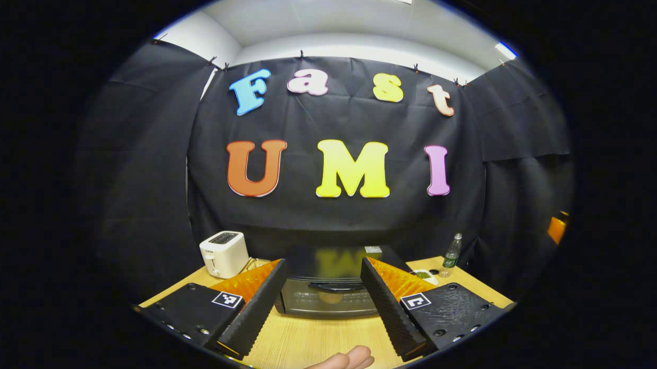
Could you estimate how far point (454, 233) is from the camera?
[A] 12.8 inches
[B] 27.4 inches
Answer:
[B] 27.4 inches
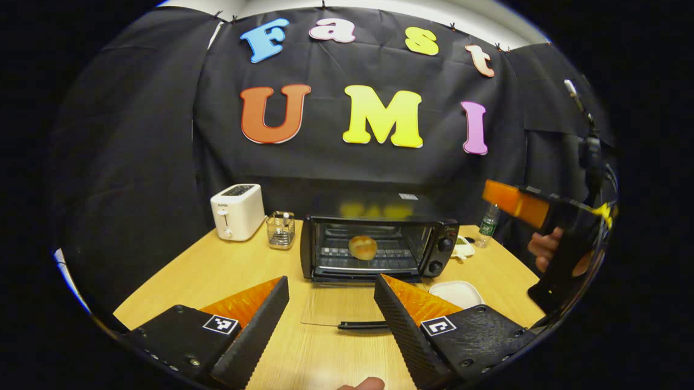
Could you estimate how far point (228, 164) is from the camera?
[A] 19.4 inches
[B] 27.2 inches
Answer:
[B] 27.2 inches
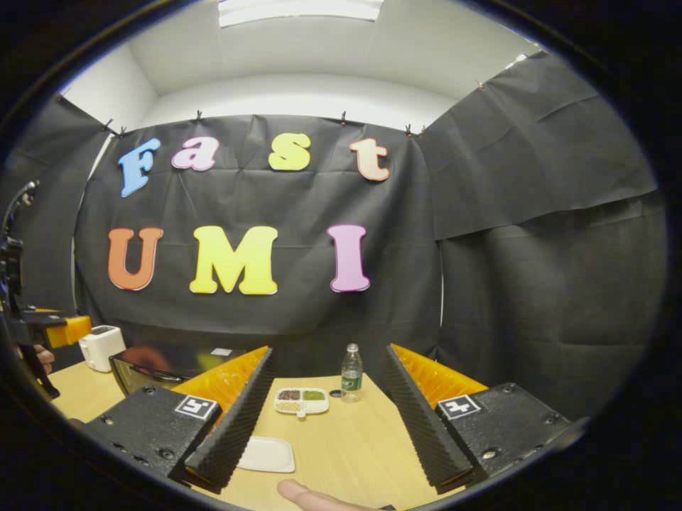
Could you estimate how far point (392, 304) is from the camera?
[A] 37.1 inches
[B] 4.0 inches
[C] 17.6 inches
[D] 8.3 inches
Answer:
[A] 37.1 inches
